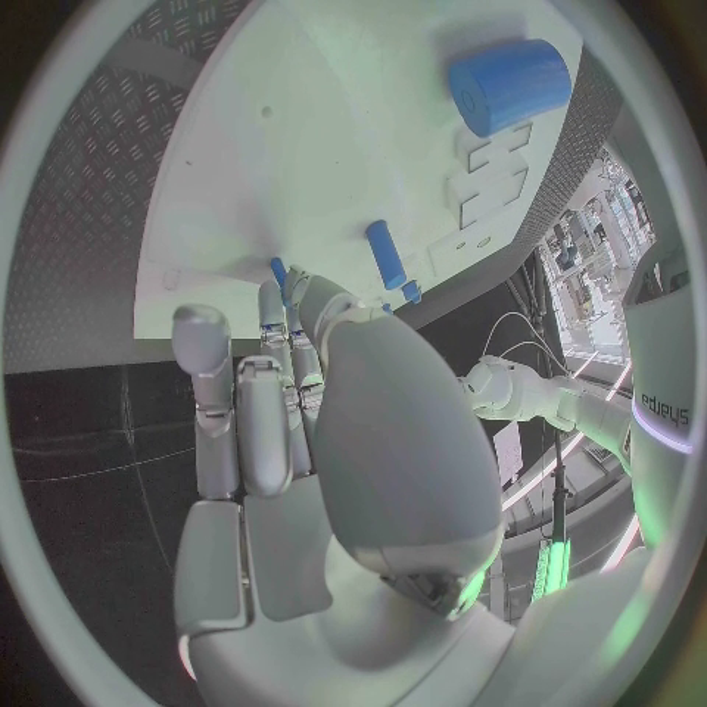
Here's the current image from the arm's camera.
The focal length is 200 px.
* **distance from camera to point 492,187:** 11.0 centimeters
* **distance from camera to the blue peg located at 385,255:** 12.6 centimeters
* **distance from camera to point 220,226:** 9.2 centimeters
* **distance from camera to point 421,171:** 10.9 centimeters
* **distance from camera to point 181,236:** 8.2 centimeters
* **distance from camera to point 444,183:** 12.3 centimeters
